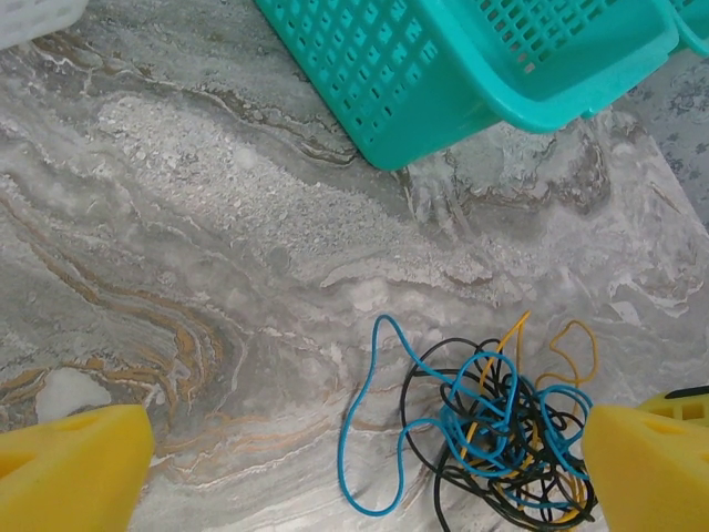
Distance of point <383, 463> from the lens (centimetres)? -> 19.6cm
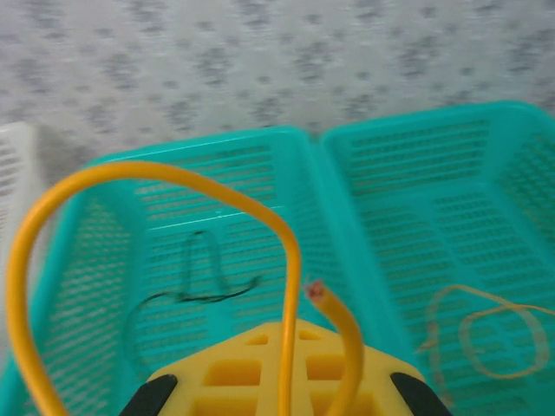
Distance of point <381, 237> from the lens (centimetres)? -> 40.4cm
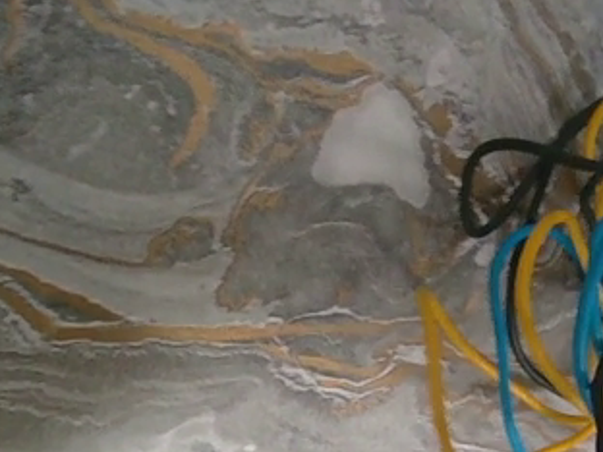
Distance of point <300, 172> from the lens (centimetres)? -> 11.7cm
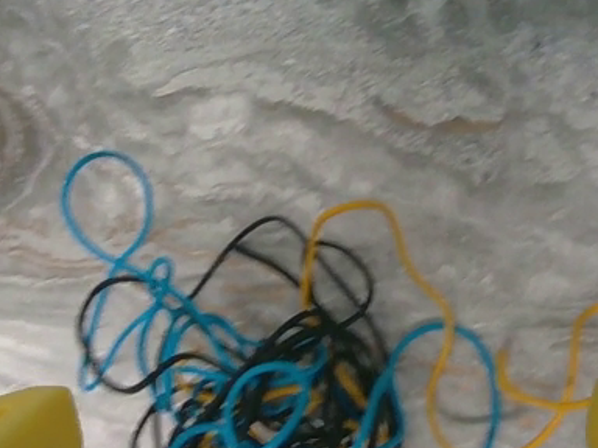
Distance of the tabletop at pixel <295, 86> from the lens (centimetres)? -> 20.1cm
